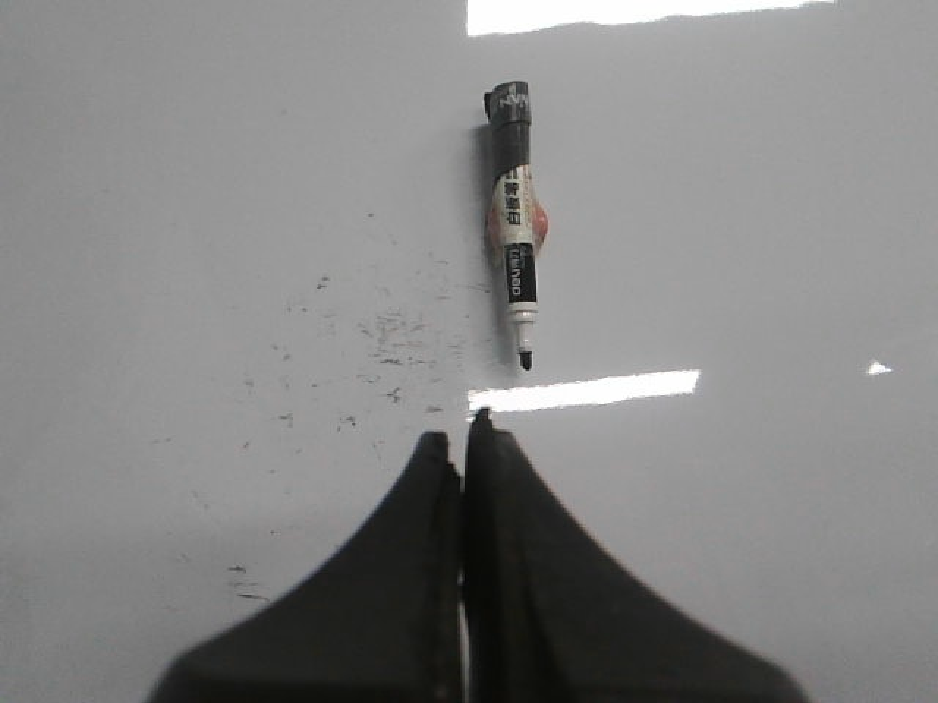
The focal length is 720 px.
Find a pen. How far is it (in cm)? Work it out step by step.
Pixel: (516, 227)
Endpoints: (513, 81), (519, 359)
Span in pixels = √((519 − 513)² + (359 − 81)²) = 278 px
Actual span ≈ 13.2 cm
Distance = focal length × actual span ÷ span in pixels = 720 × 13.2 ÷ 278 = 34.2 cm
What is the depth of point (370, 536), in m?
0.09
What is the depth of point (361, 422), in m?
0.34
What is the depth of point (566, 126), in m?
0.37
